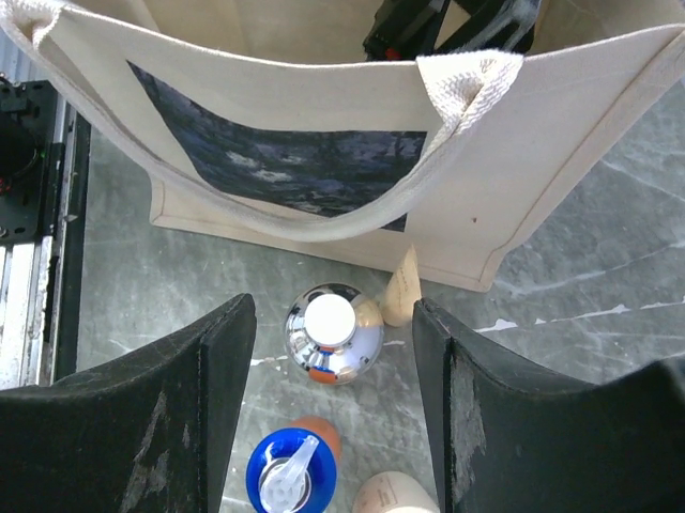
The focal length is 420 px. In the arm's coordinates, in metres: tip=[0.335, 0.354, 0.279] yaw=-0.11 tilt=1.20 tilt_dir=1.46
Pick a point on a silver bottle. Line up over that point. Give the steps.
Silver bottle: pixel (334, 323)
Where the gripper would land: (345, 336)
Error right in the picture ≈ -0.007 m
Error up in the picture ≈ 0.008 m
Picture right, in the arm's axes = (cos(yaw), sin(yaw)) = (cos(-0.11), sin(-0.11)) = (0.994, -0.110)
Picture up, in the arm's axes = (-sin(yaw), cos(yaw)) = (0.110, 0.994)
Move = error right × picture right + error up × picture up = -0.007 × (0.994, -0.110) + 0.008 × (0.110, 0.994) = (-0.006, 0.009) m
New position = tip + move = (0.335, 0.354) + (-0.006, 0.009) = (0.329, 0.363) m
Length of the move = √((-0.006)² + 0.009²) = 0.011 m
Lined up before the move (within 0.02 m)? 0.011 < 0.02, so yes
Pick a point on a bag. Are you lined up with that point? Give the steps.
Bag: pixel (272, 139)
Where the gripper would land: (345, 336)
Error right in the picture ≈ -0.039 m
Error up in the picture ≈ 0.095 m
Picture right, in the arm's axes = (cos(yaw), sin(yaw)) = (cos(-0.11), sin(-0.11)) = (0.994, -0.110)
Picture up, in the arm's axes = (-sin(yaw), cos(yaw)) = (0.110, 0.994)
Move = error right × picture right + error up × picture up = -0.039 × (0.994, -0.110) + 0.095 × (0.110, 0.994) = (-0.028, 0.099) m
New position = tip + move = (0.335, 0.354) + (-0.028, 0.099) = (0.307, 0.453) m
Length of the move = √((-0.028)² + 0.099²) = 0.103 m
Lined up (within 0.02 m)? 0.103 ≥ 0.02, so no
